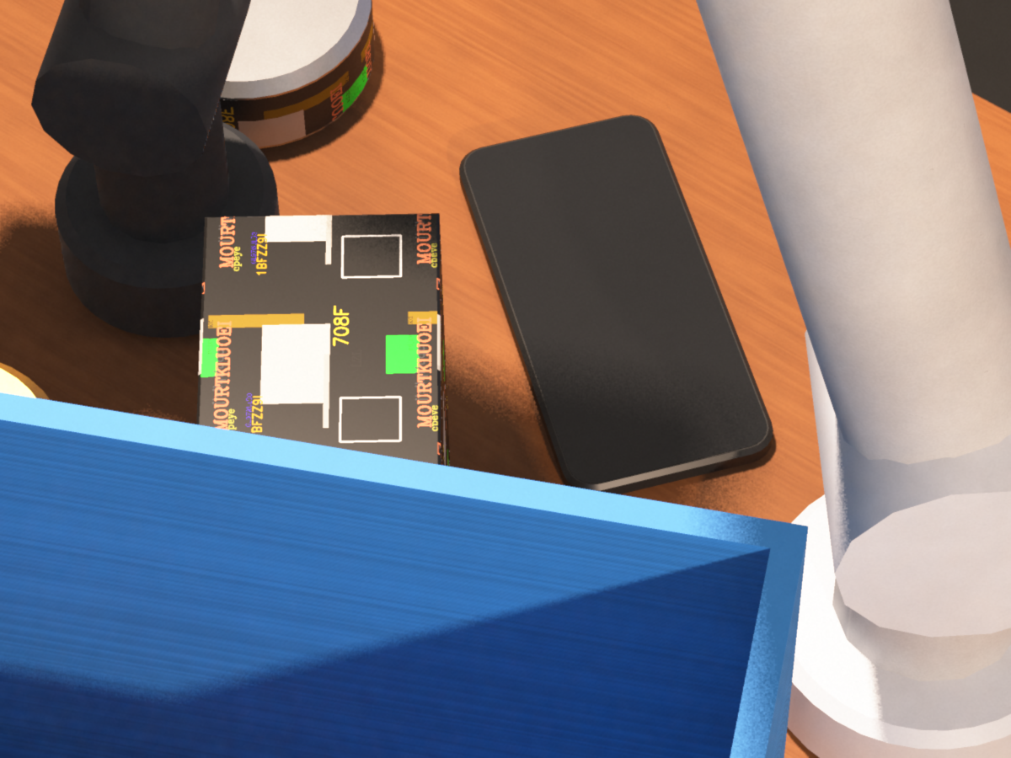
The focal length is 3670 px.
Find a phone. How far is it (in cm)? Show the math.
Location: (614, 306)
Edges: (514, 340), (712, 271)
Span in the image = sqrt((712 - 514)^2 + (340 - 271)^2) = 210 px
Actual span ≈ 7.0 cm
Distance = focal length * actual span / span in the image = 3670 * 7.0 / 210 = 122.3 cm
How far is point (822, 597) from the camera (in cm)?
109.9
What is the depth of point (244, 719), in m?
1.02
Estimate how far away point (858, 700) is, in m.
1.08
